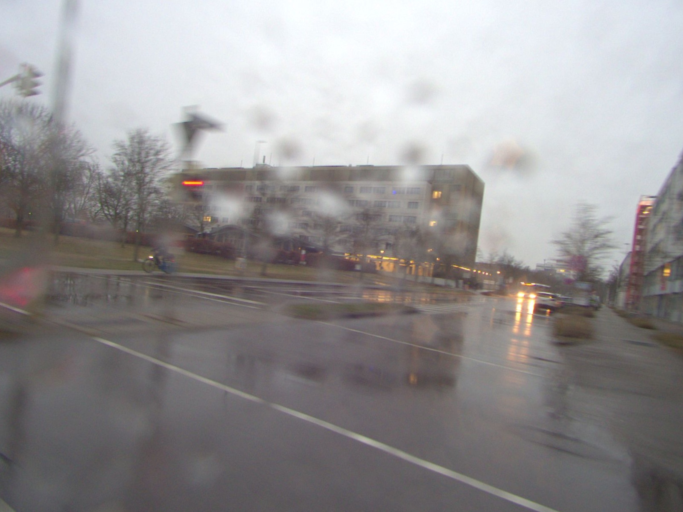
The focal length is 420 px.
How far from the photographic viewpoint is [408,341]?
10.4 m

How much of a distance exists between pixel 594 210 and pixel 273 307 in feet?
66.6

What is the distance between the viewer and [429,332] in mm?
12620

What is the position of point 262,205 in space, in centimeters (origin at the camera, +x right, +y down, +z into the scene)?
(-644, -392, 3425)

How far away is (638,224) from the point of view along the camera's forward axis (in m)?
79.4

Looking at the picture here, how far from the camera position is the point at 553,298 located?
121 feet

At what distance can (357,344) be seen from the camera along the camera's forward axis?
8.86 metres

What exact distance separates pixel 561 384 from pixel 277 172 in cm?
2918

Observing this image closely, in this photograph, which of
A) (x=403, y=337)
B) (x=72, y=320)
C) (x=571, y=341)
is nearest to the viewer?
(x=72, y=320)

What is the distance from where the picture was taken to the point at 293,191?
1337 inches

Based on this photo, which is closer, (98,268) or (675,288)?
(98,268)

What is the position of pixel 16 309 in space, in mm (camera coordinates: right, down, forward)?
(-6023, 957, 7691)

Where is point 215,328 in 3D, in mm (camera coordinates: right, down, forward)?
(-2484, 1384, 8254)

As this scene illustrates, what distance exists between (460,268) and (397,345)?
226 feet

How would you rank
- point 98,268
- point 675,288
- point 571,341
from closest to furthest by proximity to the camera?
point 571,341 < point 98,268 < point 675,288

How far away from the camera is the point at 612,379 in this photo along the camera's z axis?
28.6 feet

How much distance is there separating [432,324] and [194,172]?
9527 mm

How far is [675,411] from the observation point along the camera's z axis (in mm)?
6779

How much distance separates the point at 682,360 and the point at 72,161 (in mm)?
38687

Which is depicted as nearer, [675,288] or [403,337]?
[403,337]

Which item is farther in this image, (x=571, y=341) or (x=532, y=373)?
(x=571, y=341)

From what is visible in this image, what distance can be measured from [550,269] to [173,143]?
13.6m

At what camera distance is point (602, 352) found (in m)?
13.3
